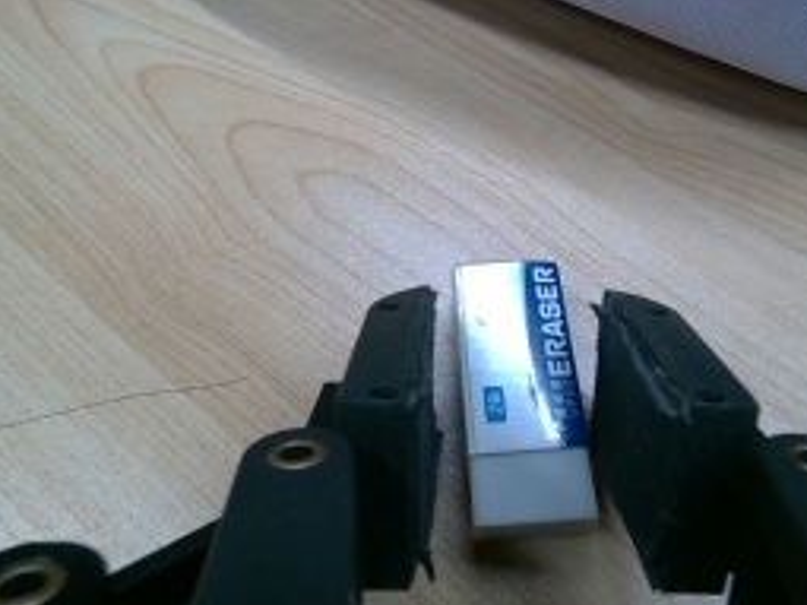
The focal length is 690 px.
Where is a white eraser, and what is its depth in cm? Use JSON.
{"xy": [533, 498], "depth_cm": 8.2}
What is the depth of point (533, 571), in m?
0.099
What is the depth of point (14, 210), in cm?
13.5
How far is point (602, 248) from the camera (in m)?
0.128
